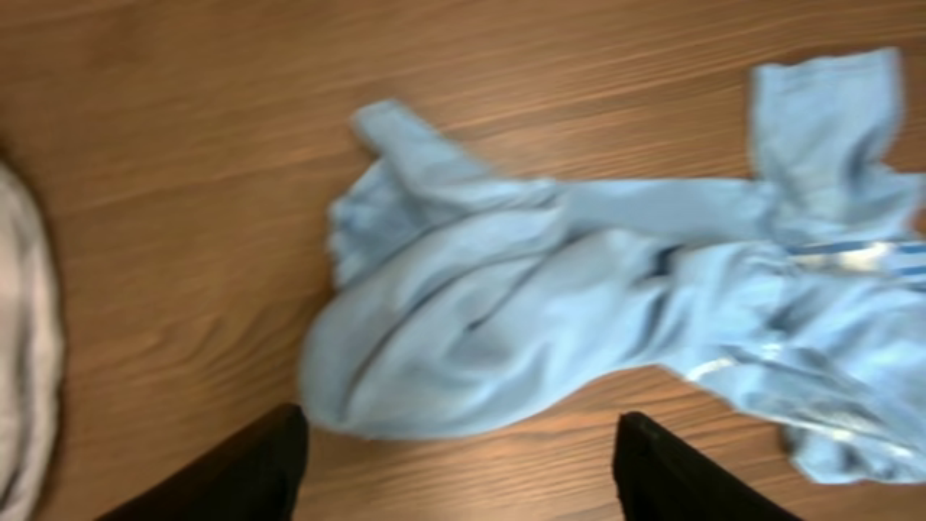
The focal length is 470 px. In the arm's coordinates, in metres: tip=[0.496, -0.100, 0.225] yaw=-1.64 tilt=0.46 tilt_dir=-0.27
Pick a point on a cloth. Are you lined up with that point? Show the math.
Cloth: pixel (531, 284)
Going straight down, the gripper lands at: (429, 311)
Offset right in the image: about 0.066 m
Offset up in the image: about 0.018 m
Image right, in the arm's axes = (cos(yaw), sin(yaw)) = (cos(-1.64), sin(-1.64)) = (-0.069, -0.998)
Image up, in the arm's axes = (-sin(yaw), cos(yaw)) = (0.998, -0.069)
Move = offset right * image right + offset up * image up = 0.066 * (-0.069, -0.998) + 0.018 * (0.998, -0.069) = (0.013, -0.067) m
Target = tip + move = (0.496, -0.100) + (0.013, -0.067) = (0.509, -0.167) m
Distance to move = sqrt(0.013^2 + (-0.067)^2) = 0.068 m
Lined up (within 0.02 m)? 0.068 >= 0.02, so no
